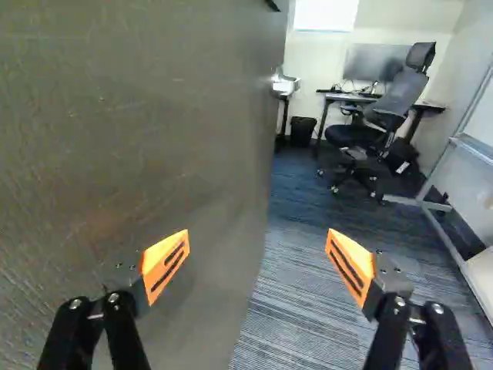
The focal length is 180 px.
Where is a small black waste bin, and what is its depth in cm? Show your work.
Pixel: (302, 125)
Opposite edges: (291, 131), (312, 132)
Span in the image = √((312 − 291)² + (132 − 131)²) = 21 px
Actual span ≈ 30.7 cm
Distance = focal length × actual span / span in the image = 180 × 30.7 / 21 = 263.1 cm
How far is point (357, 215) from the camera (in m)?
1.571
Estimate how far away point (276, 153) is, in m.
2.608
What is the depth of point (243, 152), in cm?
39.6
